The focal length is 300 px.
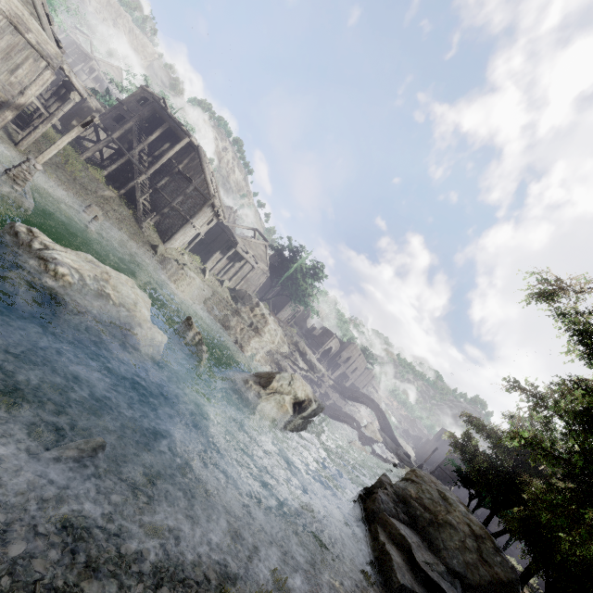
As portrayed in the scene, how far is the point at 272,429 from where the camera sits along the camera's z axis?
18.3m

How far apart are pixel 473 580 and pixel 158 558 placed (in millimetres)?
13540

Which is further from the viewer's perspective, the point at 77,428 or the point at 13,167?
the point at 13,167

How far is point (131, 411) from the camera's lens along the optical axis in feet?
29.5

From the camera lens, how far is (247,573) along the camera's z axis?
621 cm

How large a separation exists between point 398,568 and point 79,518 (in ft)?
34.2

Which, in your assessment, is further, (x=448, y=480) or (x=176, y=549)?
(x=448, y=480)

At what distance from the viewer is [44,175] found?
19.2 metres

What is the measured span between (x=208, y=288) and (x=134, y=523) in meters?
27.0

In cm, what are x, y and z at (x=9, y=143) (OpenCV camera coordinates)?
(-1768, -945, 1828)

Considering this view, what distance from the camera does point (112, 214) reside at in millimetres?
24000

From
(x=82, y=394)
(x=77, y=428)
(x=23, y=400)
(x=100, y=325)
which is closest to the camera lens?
(x=23, y=400)

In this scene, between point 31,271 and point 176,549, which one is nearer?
point 176,549

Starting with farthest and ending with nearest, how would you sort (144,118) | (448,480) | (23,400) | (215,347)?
(448,480) → (144,118) → (215,347) → (23,400)

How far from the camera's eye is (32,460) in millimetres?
5223

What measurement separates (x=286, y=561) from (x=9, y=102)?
2165 centimetres

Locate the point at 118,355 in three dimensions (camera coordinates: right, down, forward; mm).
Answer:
(-6645, 2192, 11047)

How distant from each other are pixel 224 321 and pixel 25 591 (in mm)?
27211

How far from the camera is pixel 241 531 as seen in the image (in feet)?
24.6

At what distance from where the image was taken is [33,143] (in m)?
20.6

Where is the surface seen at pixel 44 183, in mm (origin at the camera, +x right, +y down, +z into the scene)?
(-15741, -7018, 18484)

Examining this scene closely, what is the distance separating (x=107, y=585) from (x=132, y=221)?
27103 millimetres

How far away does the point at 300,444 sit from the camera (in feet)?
65.3
